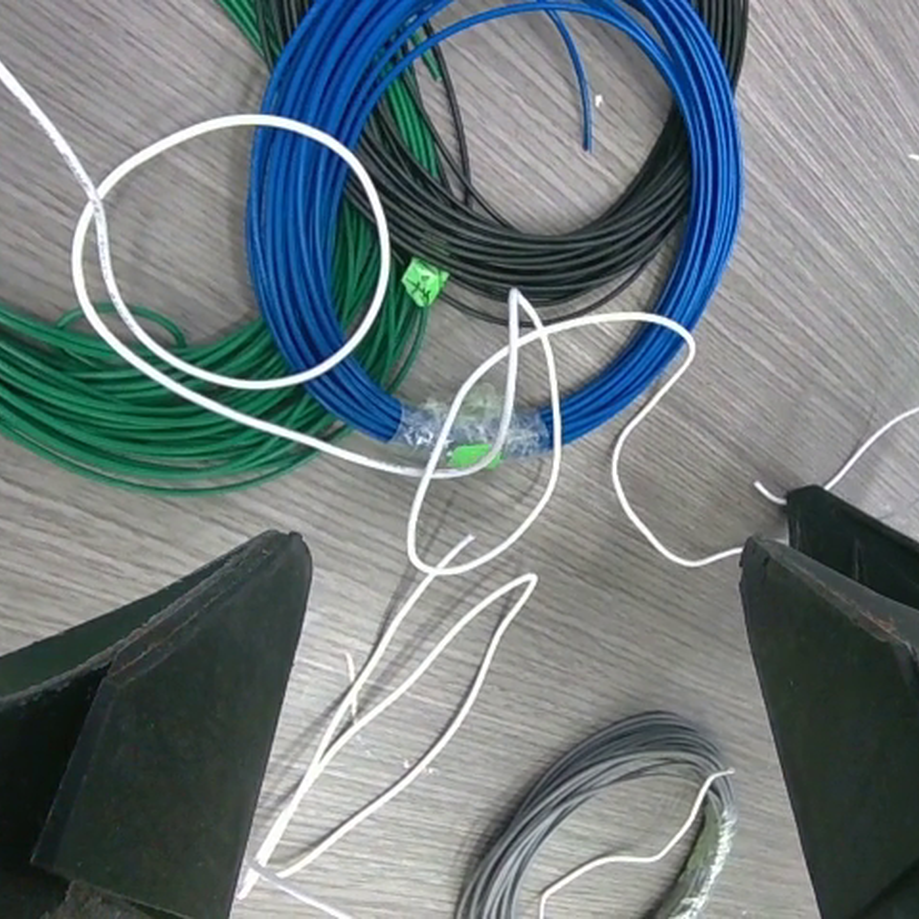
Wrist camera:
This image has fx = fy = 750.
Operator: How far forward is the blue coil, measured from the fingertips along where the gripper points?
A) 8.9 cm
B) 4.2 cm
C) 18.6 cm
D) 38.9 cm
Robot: A)
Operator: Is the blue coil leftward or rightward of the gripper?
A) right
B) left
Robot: B)
